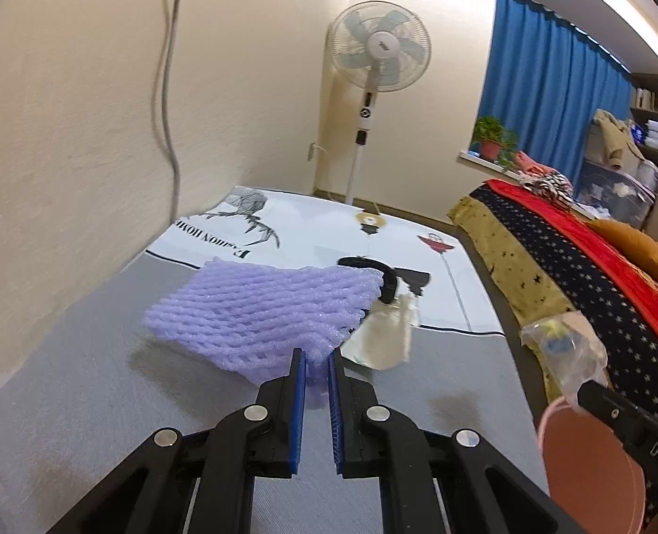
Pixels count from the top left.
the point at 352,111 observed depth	1.390 m
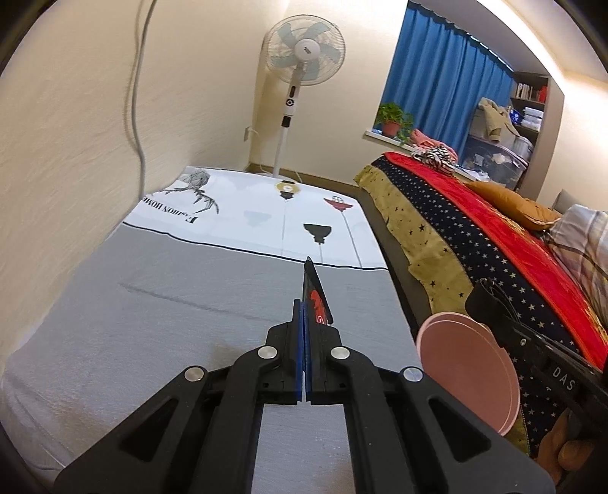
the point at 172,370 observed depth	0.180 m
